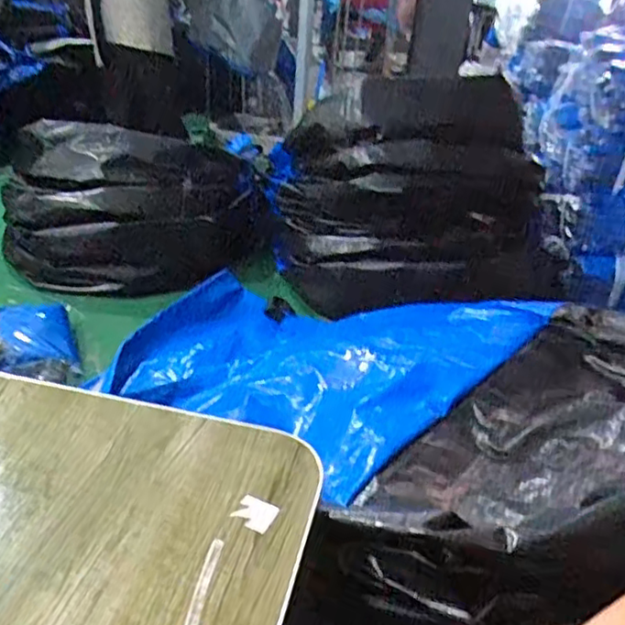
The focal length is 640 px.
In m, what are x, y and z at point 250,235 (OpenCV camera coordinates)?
(-0.174, -0.218, 1.800)

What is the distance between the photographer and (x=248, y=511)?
1.778ft

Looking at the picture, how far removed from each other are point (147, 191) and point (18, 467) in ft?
4.192

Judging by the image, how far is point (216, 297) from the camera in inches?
53.37

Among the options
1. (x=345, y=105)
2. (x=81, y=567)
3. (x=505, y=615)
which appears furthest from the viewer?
(x=345, y=105)

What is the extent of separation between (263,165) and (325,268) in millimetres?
455

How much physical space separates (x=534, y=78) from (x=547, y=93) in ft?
0.229

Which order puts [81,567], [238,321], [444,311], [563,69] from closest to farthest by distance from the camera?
[81,567] → [444,311] → [238,321] → [563,69]

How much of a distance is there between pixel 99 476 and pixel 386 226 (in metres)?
1.310

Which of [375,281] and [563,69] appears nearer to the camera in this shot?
[375,281]

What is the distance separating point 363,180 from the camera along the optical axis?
1603 mm

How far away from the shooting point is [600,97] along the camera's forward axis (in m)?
1.822

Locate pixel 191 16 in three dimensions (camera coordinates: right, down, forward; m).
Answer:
(-0.483, -1.175, 2.547)

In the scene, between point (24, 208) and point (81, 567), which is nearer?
point (81, 567)

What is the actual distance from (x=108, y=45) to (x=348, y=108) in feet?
4.506

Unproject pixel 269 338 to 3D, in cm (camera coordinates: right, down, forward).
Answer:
(-8.7, 5.3, 130.0)

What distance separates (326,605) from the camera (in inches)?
22.06

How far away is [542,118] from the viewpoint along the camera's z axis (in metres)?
2.320

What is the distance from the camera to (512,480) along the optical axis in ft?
2.442

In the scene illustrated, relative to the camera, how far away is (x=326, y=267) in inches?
66.95

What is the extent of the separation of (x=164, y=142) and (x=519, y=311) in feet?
3.577

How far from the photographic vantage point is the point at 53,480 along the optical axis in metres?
0.557

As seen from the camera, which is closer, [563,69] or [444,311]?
[444,311]
